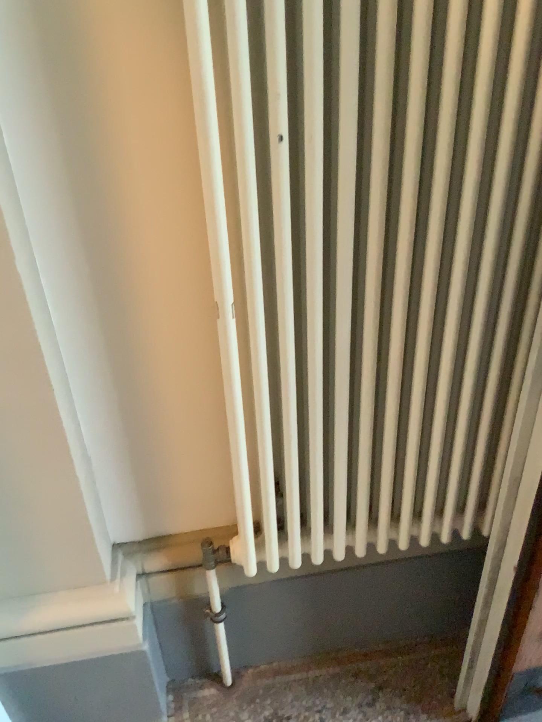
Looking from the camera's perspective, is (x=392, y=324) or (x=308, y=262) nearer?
(x=308, y=262)

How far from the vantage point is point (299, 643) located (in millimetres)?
1473

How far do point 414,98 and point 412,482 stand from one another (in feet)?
2.30

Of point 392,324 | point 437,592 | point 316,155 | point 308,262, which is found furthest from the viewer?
point 437,592

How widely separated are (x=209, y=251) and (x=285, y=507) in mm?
513

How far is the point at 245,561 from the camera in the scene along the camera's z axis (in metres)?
1.23

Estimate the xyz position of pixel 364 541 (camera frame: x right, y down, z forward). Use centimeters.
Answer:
(19, 38, 121)

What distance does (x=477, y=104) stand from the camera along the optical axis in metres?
0.80

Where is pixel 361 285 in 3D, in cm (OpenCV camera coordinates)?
(15, -11, 96)

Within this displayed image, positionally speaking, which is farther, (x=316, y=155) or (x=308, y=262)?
(x=308, y=262)

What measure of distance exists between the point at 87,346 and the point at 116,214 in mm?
243

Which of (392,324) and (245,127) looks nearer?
(245,127)

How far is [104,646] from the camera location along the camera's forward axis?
3.95ft

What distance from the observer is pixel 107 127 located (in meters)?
0.86

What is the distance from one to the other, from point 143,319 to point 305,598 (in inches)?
30.9

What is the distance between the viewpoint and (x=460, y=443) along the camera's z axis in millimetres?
1140

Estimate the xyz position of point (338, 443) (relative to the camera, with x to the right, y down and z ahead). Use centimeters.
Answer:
(13, 16, 109)

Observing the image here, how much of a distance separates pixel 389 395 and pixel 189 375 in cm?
36

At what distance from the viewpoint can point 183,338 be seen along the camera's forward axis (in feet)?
3.48

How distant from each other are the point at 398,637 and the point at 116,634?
73 cm

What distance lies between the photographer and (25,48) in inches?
31.3

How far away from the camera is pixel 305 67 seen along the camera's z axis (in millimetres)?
772

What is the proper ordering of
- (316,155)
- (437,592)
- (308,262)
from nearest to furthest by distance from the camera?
(316,155)
(308,262)
(437,592)
